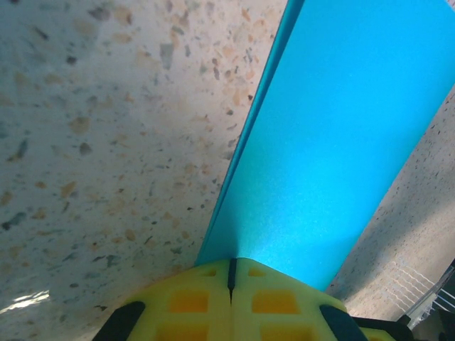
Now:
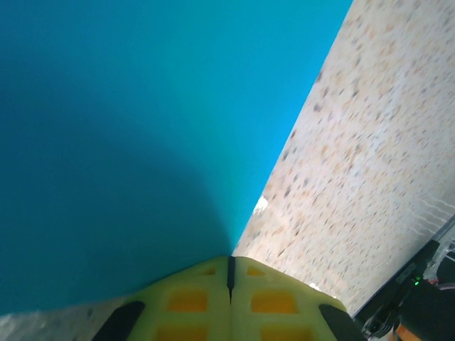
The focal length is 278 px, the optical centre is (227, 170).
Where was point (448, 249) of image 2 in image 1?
[420, 318]
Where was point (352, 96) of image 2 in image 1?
[351, 272]
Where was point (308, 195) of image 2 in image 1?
hidden
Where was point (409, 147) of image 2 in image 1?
[384, 275]
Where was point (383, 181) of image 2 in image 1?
[365, 297]
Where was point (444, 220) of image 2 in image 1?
[416, 299]
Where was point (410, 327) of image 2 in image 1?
out of view
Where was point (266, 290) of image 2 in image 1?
on the gripper
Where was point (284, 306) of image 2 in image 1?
on the gripper
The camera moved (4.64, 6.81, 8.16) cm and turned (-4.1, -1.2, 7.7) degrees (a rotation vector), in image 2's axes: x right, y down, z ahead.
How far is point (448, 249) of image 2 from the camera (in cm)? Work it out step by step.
Match in image 1: (420, 318)
Lens distortion: small
Without the rotation = (420, 318) rotated by (4.1, 1.2, -7.7) degrees = (439, 269)
Parallax in y = 269 - 249 = 20 px
Pixels from centre = 269 - 170 = 99 px
Depth = (focal length * move down - pixels from centre * move ahead) / parallax = (278 * 6.81 - 99 * 8.16) / 20 = (1893.18 - 807.84) / 20 = 1085.34 / 20 = 54.3 cm
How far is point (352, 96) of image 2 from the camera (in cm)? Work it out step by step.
Match in image 1: (351, 272)
Lens distortion: small
Without the rotation = (351, 272) rotated by (4.1, 1.2, -7.7) degrees = (366, 233)
Parallax in y = 233 - 96 = 137 px
Pixels from centre = 233 - 170 = 63 px
Depth = (focal length * move down - pixels from centre * move ahead) / parallax = (278 * 6.81 - 63 * 8.16) / 137 = (1893.18 - 514.08) / 137 = 1379.1 / 137 = 10.1 cm
